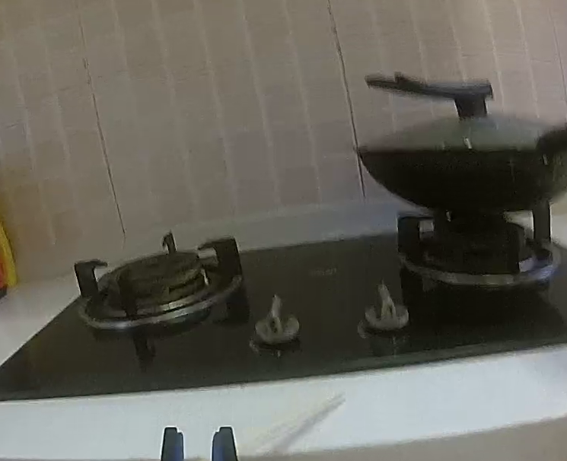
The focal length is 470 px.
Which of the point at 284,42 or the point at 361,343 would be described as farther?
the point at 284,42

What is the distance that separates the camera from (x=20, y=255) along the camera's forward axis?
870 mm

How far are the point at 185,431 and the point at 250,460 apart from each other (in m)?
0.06

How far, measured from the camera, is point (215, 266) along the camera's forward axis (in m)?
0.60

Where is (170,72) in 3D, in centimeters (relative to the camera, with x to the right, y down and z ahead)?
(-19.1, -29.2, 79.9)

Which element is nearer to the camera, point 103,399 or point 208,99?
point 103,399

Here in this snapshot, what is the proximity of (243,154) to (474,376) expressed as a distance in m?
0.60

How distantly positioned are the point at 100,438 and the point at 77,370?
0.429 ft

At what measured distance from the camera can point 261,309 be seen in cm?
50.2

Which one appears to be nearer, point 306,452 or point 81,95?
point 306,452

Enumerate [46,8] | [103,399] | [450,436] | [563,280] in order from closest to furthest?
[450,436]
[103,399]
[563,280]
[46,8]

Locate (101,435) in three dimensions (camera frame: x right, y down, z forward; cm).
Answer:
(-13.4, 15.0, 30.4)

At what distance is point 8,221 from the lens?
0.85m

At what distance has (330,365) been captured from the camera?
0.36 m

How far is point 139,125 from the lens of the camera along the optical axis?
0.82 meters

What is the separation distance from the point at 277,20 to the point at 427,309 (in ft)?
1.90

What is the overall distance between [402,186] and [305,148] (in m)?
0.32

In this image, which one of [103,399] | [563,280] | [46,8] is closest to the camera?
[103,399]

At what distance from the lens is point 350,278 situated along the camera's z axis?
1.855 feet

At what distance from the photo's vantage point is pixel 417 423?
28.3 centimetres

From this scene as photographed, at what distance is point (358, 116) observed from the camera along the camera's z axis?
81.4cm

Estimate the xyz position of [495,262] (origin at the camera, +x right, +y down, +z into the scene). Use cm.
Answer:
(25.0, 2.6, 51.2)

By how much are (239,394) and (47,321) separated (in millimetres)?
382
